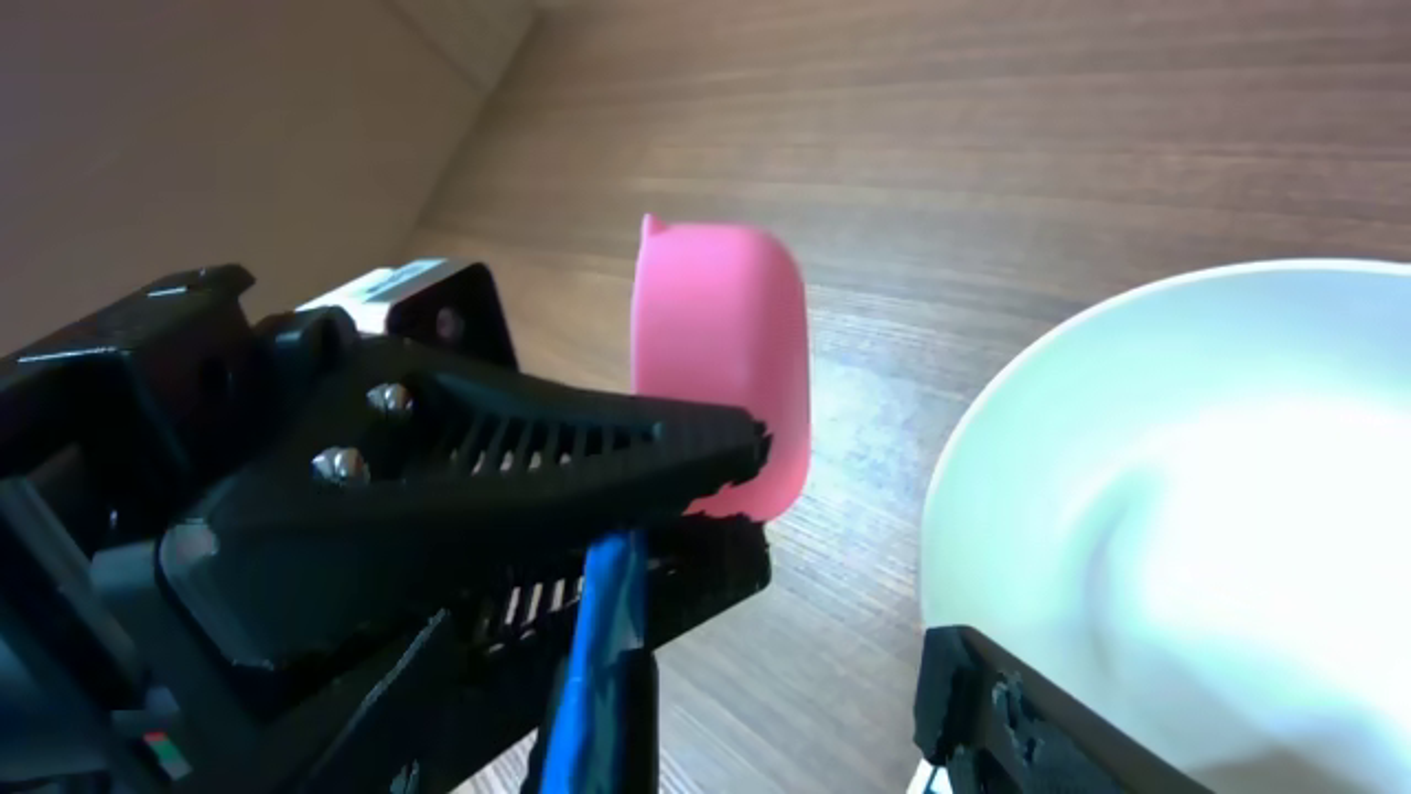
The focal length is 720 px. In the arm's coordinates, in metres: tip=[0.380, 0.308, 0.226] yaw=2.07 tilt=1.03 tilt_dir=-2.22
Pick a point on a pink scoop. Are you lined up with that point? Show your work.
Pink scoop: at (719, 362)
Where the gripper would land if lowered vertically: (1053, 725)
Error right in the image ~ -0.007 m
Error up in the image ~ 0.055 m
Image right, in the arm's axes = (cos(yaw), sin(yaw)) = (cos(2.07), sin(2.07)) = (-0.479, 0.878)
Image up, in the arm's axes = (-sin(yaw), cos(yaw)) = (-0.878, -0.479)
Move = error right * image right + error up * image up = -0.007 * (-0.479, 0.878) + 0.055 * (-0.878, -0.479) = (-0.045, -0.032) m
New position = tip + move = (0.380, 0.308) + (-0.045, -0.032) = (0.335, 0.276) m
Distance to move = sqrt((-0.045)**2 + (-0.032)**2) = 0.055 m
Lined up (within 0.02 m)? 0.055 >= 0.02, so no
